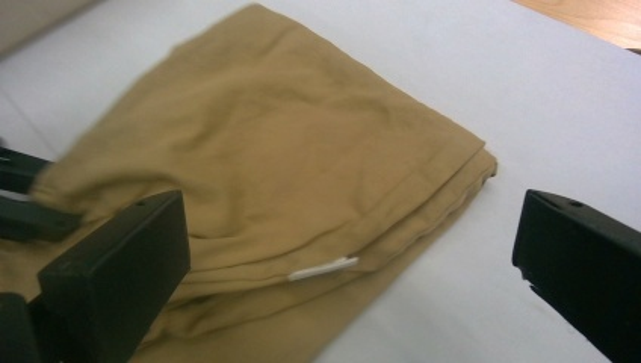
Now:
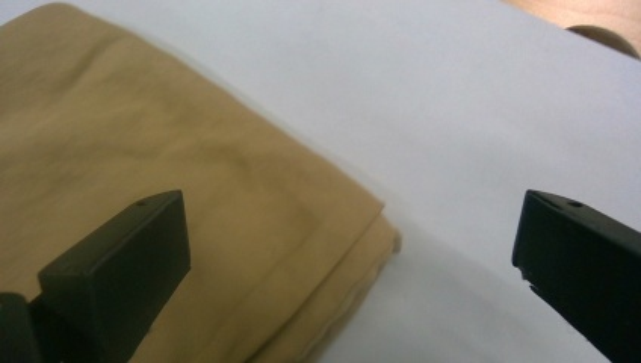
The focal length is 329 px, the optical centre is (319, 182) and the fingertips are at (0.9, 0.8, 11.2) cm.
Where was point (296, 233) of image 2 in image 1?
[425, 154]
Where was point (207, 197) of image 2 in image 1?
[358, 131]
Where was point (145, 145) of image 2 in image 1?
[314, 95]
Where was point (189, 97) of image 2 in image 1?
[343, 68]
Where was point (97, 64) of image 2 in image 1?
[283, 41]
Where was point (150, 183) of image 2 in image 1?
[317, 119]
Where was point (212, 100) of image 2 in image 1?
[359, 71]
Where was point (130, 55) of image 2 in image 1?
[303, 38]
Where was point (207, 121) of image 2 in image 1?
[357, 84]
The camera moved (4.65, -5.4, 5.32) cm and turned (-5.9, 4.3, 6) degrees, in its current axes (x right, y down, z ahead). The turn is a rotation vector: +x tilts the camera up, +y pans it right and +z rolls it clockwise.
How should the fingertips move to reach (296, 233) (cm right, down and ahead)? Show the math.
In image 1: (425, 154)
Lens distortion: small
Corrected for the turn = (425, 154) rotated by (5.9, -4.3, -6) degrees = (395, 111)
Disparity in y = 111 - 233 = -122 px
Pixels from centre = 111 - 182 = -71 px
Depth = (focal length * move down - pixels from centre * move ahead) / disparity = (329 * (-5.4) - (-71) * 5.32) / (-122) = (-1776.6 - (-377.72)) / (-122) = -1398.88 / (-122) = 11.5 cm
Right of the camera = (x - centre x) * depth / focal length = (296 - 319) * 11.5 / 329 = -0.8 cm
Down from the camera = (y - centre y) * depth / focal length = (233 - 182) * 11.5 / 329 = 1.8 cm
Offset = (right, down, depth) - fingertips = (-0.8, 1.8, 11.5) - (0.9, 0.8, 11.2) = (-1.7, 1.0, 0.3) cm
If I closed now, would that point be between the fingertips? maybe
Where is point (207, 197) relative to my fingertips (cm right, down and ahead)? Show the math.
In image 1: (358, 131)
Lens distortion: small
Corrected for the turn = (358, 131) rotated by (5.9, -4.3, -6) degrees = (326, 93)
Disparity in x = 326 - 207 = 119 px
Pixels from centre = 326 - 319 = 7 px
Depth = (focal length * move right - pixels from centre * move ahead) / disparity = (329 * 4.65 - 7 * 5.32) / 119 = (1529.85 - 37.24) / 119 = 1492.61 / 119 = 12.5 cm
Right of the camera = (x - centre x) * depth / focal length = (207 - 319) * 12.5 / 329 = -4.3 cm
Down from the camera = (y - centre y) * depth / focal length = (197 - 182) * 12.5 / 329 = 0.6 cm
Offset = (right, down, depth) - fingertips = (-4.3, 0.6, 12.5) - (0.9, 0.8, 11.2) = (-5.2, -0.2, 1.3) cm
If I closed now, would that point be between the fingertips? no
